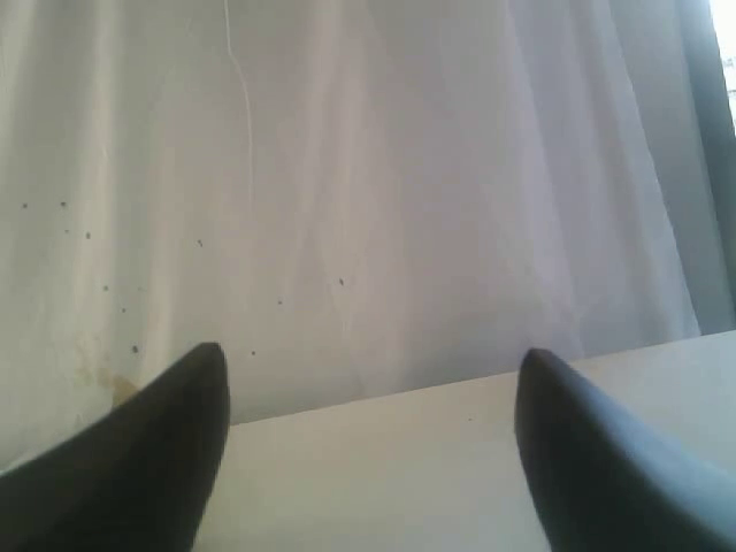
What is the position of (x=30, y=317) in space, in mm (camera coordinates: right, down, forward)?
(-477, 95, 811)

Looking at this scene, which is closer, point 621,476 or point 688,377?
point 621,476

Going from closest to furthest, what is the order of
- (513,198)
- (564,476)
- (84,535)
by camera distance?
(84,535)
(564,476)
(513,198)

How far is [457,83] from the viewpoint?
77.1 cm

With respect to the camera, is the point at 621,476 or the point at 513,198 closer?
the point at 621,476

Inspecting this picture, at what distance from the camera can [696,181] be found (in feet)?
2.551

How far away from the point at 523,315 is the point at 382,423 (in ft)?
0.798

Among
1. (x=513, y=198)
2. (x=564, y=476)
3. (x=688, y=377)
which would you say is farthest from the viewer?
(x=513, y=198)

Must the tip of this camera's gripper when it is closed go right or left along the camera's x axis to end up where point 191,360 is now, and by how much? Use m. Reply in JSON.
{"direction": "left", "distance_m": 0.034}

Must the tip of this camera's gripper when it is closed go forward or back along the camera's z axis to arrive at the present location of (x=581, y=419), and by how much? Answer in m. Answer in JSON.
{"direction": "back", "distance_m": 0.031}

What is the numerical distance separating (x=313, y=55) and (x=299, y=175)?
16.7 cm

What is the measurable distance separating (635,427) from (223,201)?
763 millimetres

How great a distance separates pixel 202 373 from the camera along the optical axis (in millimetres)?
103

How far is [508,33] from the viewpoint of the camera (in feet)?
2.507

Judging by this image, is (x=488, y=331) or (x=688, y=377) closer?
(x=688, y=377)

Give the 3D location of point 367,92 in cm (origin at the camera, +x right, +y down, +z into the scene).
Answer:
(0.1, -21.9, 78.5)

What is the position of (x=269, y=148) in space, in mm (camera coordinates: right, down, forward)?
(-136, -144, 798)

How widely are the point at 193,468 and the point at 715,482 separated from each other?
3.12 inches

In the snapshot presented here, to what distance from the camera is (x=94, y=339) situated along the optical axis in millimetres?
807

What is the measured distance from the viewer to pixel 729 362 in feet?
1.861

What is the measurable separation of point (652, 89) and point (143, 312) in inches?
30.10

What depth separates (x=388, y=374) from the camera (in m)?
0.785

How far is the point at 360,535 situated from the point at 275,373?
0.353m

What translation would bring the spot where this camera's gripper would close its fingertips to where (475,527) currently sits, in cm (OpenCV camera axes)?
(8.2, 18.0, 32.1)

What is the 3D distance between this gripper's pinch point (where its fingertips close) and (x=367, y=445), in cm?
54.2

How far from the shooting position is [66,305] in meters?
0.809

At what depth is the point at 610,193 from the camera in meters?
0.748
